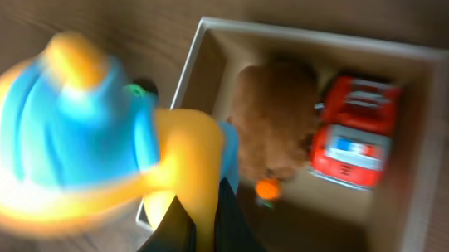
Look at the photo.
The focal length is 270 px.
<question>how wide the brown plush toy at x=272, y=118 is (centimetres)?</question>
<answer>About 7.6 centimetres</answer>
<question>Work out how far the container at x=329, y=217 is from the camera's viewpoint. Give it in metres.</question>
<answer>About 0.266 metres</answer>
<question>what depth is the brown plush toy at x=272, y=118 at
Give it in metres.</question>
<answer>About 0.238 metres</answer>
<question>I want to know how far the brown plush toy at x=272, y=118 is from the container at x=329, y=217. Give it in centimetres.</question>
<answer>About 12.3 centimetres</answer>
